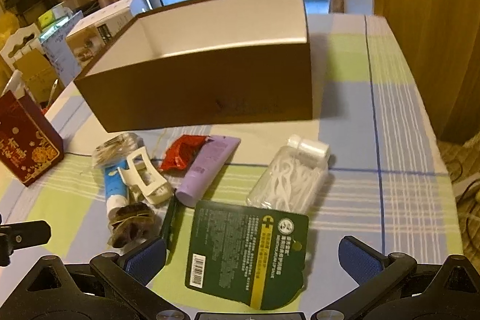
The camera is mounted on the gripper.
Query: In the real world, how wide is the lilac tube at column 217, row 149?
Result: 32mm
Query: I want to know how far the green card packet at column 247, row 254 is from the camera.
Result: 235mm
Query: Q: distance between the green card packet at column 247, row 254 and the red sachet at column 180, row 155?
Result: 153mm
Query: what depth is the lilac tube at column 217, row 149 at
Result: 332mm
